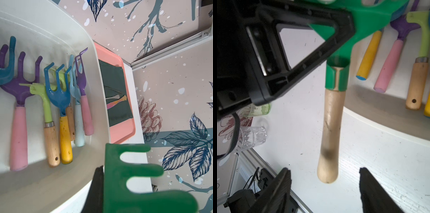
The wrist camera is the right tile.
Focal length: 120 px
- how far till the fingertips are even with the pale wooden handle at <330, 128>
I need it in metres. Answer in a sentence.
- Measured along the approach axis, the fingertips are short of the pale wooden handle at <330, 128> by 0.022 meters.
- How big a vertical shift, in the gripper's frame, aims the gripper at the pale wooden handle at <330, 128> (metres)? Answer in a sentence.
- According to the wrist camera, the pale wooden handle at <330, 128> sits relative to the claw's center line at 0.025 meters up.
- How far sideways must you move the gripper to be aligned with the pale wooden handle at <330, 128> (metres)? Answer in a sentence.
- The off-center distance of the pale wooden handle at <330, 128> from the gripper centerline is 0.006 meters right.
